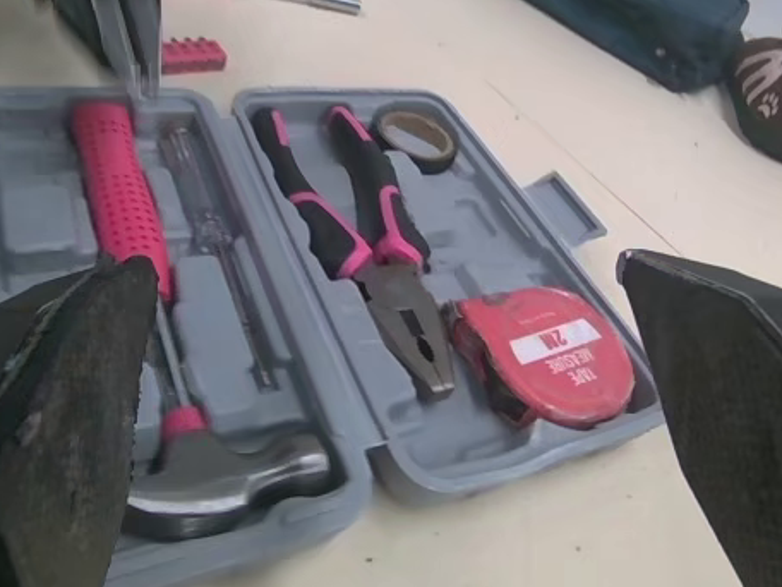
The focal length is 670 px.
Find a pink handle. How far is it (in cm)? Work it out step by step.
Position in the image: (117, 193)
Opposite edges: (92, 211), (152, 196)
Apparent size = sqrt((152 - 92)^2 + (211 - 196)^2) = 62 px
Actual size: about 2.1 cm
Depth = focal length * actual size / apparent size = 670 * 2.1 / 62 = 22.7 cm
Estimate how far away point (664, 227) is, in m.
0.36
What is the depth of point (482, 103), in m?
0.40
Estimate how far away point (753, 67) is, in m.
0.50
